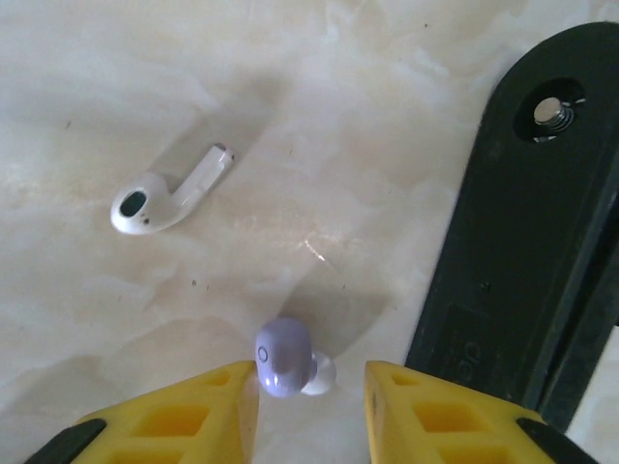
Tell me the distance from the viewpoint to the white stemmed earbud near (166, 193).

9.0 centimetres

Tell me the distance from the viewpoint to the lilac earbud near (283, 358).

10.1 centimetres

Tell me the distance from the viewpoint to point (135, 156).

9.5 centimetres

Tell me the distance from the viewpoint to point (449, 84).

11.9 centimetres

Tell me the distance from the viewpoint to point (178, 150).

9.8 centimetres

